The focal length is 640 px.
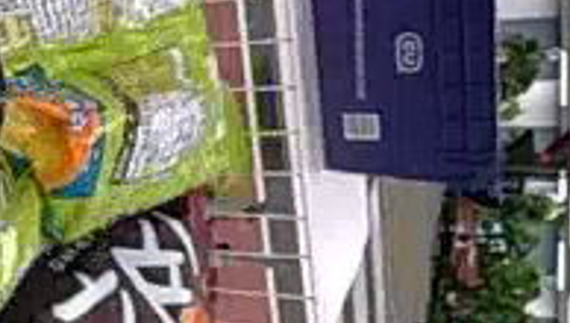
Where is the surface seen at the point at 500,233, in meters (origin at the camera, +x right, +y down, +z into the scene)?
(2.833, 0.927, 8.914)

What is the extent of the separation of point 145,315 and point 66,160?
9.7 cm

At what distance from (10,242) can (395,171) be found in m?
1.09

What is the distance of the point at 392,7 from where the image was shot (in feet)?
3.75

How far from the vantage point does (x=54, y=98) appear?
212mm

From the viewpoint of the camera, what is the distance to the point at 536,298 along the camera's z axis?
856.7 centimetres

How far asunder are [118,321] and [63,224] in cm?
5.5

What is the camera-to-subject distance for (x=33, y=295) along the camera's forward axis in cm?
24.5

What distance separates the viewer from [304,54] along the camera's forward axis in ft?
3.88

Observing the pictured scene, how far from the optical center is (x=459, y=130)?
46.38 inches

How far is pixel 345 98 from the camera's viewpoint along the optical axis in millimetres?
1244

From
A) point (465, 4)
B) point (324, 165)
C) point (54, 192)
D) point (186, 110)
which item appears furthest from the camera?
point (324, 165)

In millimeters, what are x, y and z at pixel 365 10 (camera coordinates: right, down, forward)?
(145, -278, 1161)

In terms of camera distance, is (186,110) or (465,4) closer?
(186,110)

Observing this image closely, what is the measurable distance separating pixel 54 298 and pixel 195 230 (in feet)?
0.32

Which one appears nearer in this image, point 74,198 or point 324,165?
point 74,198

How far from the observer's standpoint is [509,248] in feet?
28.97

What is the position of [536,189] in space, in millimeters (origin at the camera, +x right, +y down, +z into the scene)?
(3364, 348, 9066)

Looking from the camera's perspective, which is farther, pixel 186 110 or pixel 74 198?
pixel 186 110

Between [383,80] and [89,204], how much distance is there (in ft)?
3.32

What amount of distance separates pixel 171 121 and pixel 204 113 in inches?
1.26

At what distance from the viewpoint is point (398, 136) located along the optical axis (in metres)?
1.23

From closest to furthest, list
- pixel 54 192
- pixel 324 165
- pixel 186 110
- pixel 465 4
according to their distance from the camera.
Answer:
pixel 54 192 → pixel 186 110 → pixel 465 4 → pixel 324 165
